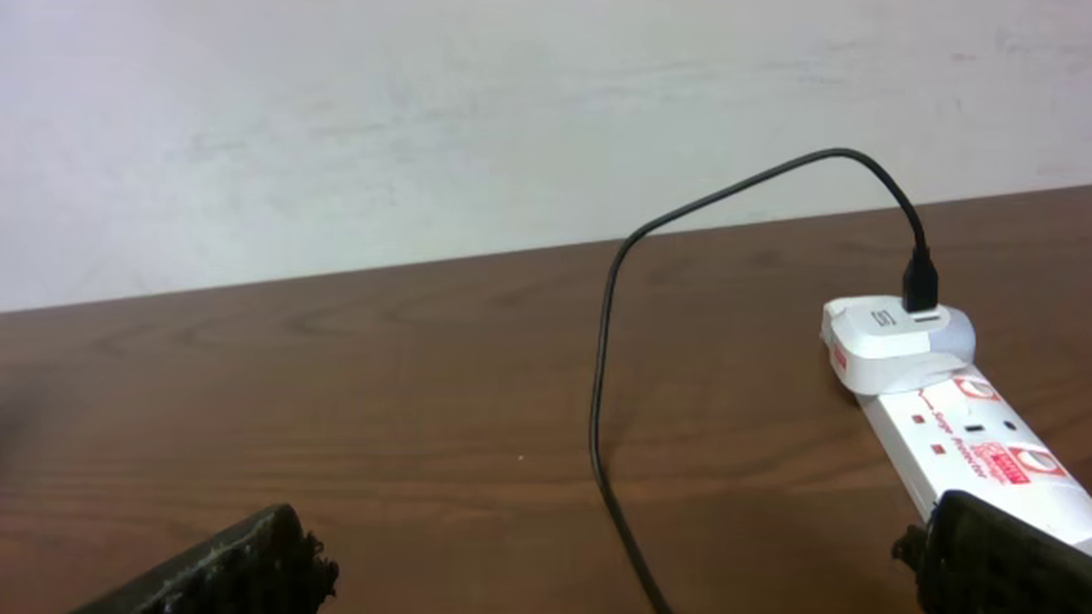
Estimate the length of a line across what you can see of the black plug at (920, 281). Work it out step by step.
Actual size ≈ 3.4 cm
Endpoints: (920, 248), (920, 311)
Size in the image = 311 − 248 = 63 px
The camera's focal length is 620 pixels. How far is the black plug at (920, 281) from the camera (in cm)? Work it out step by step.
Depth = focal length × actual size / size in the image = 620 × 3.4 / 63 = 33.5 cm
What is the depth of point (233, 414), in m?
0.457
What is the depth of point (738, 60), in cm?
52.3
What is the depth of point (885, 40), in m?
0.508
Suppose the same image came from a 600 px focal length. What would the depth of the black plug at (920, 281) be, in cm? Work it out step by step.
Depth = focal length × actual size / size in the image = 600 × 3.4 / 63 = 32.4 cm
